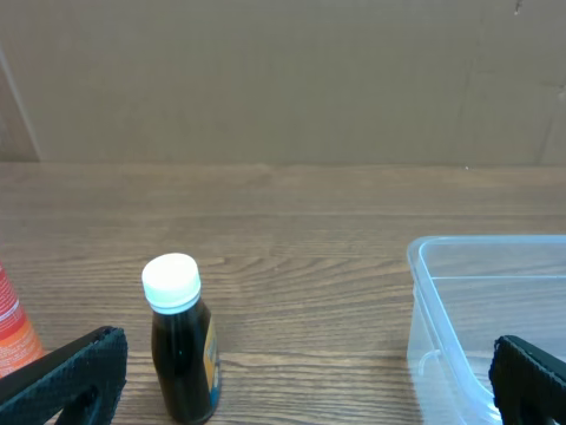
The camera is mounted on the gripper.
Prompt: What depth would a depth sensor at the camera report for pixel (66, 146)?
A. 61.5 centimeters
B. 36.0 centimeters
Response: A.

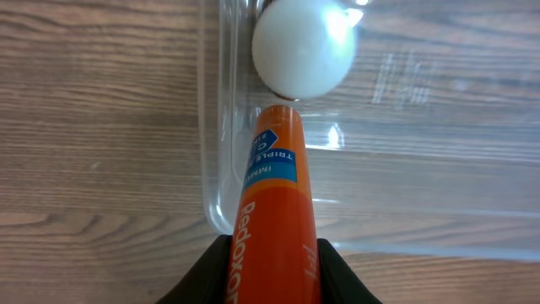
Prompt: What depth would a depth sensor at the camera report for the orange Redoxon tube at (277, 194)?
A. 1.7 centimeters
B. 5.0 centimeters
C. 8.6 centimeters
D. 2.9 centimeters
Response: C.

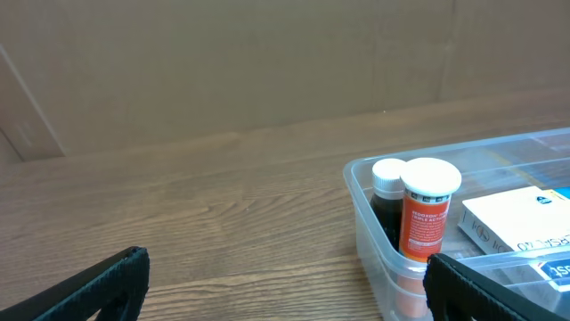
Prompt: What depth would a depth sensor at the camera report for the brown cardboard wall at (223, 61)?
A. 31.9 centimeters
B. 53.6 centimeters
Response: B.

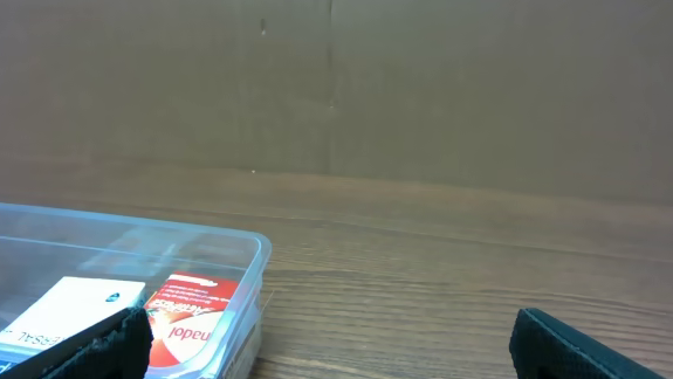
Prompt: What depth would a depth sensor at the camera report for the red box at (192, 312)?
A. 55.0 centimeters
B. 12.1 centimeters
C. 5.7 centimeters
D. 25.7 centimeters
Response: D.

